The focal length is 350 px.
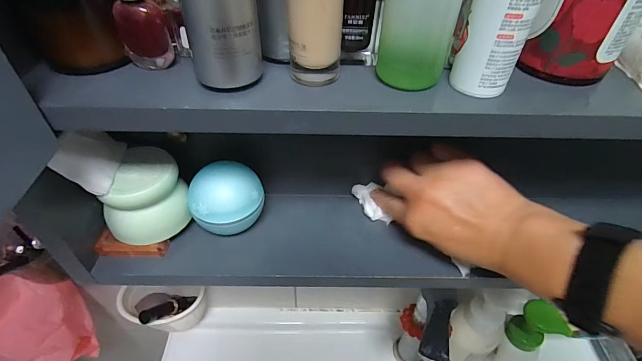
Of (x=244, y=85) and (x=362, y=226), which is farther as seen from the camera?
(x=362, y=226)

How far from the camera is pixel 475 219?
0.27 meters

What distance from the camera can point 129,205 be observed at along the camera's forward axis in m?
0.28

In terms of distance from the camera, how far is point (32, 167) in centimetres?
20.1

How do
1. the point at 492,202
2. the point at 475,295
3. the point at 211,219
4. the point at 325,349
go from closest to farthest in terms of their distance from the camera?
the point at 492,202 < the point at 211,219 < the point at 475,295 < the point at 325,349

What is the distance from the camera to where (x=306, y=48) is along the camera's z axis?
0.22m

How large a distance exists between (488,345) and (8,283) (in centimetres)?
63.2

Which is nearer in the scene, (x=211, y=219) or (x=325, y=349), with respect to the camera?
(x=211, y=219)

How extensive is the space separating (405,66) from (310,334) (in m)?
0.52

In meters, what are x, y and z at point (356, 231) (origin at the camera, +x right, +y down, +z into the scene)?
(0.035, 0.051, 0.345)

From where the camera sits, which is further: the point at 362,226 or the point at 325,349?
the point at 325,349

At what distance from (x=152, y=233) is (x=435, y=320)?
0.32 metres

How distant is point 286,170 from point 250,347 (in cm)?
36.4

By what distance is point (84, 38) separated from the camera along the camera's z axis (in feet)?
0.76

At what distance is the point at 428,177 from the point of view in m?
0.29

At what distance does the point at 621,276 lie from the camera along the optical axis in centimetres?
19.7

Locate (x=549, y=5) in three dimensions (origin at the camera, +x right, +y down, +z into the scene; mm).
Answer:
(147, -113, 226)

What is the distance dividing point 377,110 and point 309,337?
0.50 m

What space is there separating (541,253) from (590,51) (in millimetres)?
134

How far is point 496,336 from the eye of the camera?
49.5cm

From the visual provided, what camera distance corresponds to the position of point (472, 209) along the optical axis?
0.27 meters

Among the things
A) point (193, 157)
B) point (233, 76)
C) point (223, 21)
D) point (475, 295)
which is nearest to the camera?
point (223, 21)

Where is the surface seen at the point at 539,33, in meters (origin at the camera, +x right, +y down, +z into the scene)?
(0.147, -0.099, 0.235)
